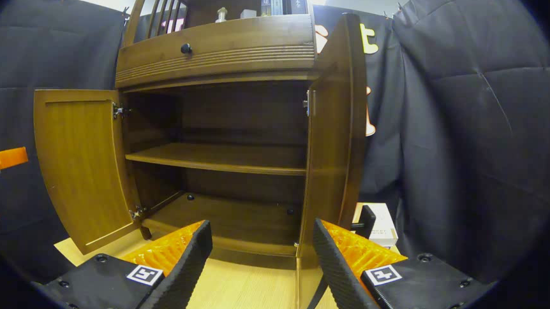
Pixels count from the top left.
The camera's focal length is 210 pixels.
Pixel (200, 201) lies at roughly 31.4 inches from the camera.
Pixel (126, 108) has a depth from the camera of 19.2 inches.
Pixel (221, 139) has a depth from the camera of 30.8 inches.
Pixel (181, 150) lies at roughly 23.6 inches from the camera.
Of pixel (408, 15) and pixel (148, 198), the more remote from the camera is pixel (408, 15).
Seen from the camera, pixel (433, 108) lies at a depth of 28.7 inches.
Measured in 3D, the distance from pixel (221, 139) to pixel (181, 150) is 8.2 inches.
